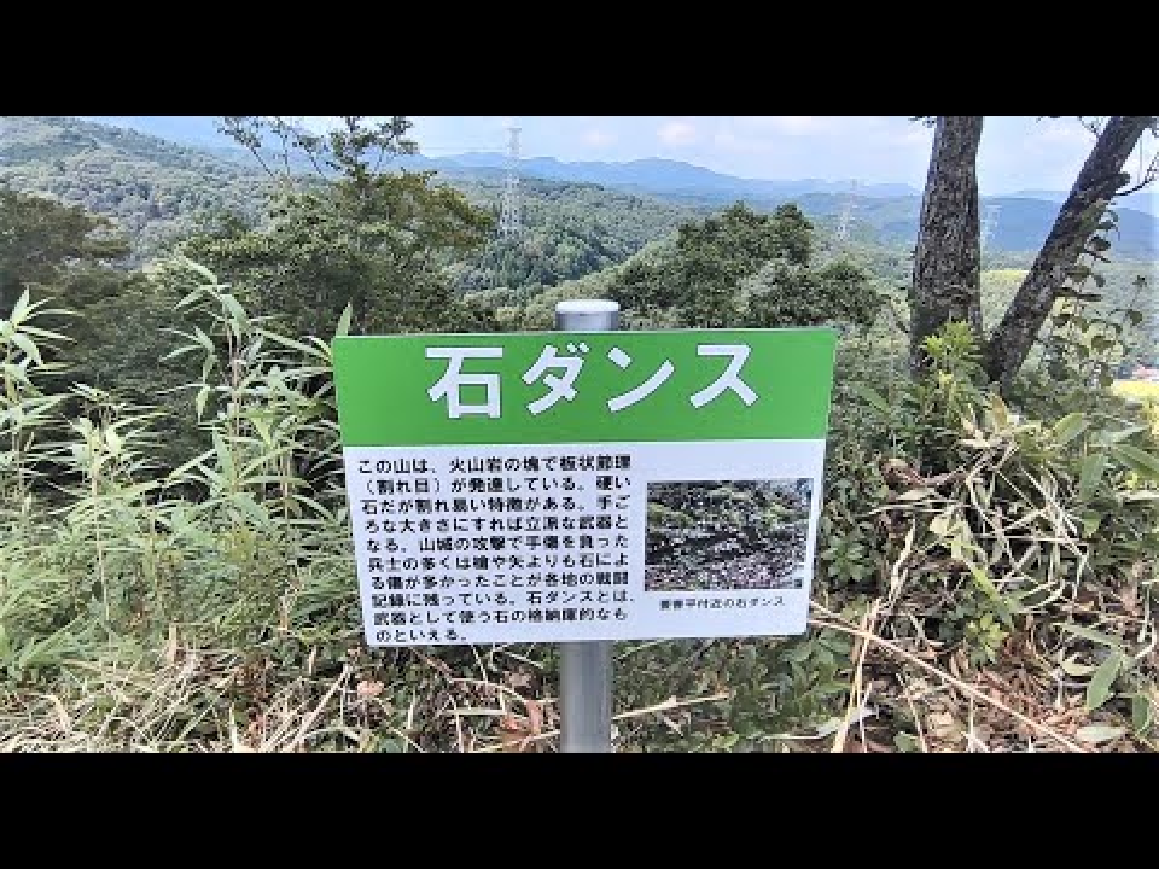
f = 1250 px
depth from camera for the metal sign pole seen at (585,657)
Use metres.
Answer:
I'd say 1.32 m.
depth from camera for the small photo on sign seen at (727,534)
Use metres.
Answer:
I'd say 1.29 m.
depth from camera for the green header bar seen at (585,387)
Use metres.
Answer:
I'd say 1.19 m.
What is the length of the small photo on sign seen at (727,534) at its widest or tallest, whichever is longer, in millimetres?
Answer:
My estimate is 164 mm.
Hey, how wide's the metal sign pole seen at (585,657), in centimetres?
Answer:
It's about 5 cm across.
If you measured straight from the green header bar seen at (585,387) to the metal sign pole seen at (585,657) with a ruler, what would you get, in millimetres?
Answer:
Roughly 307 mm.
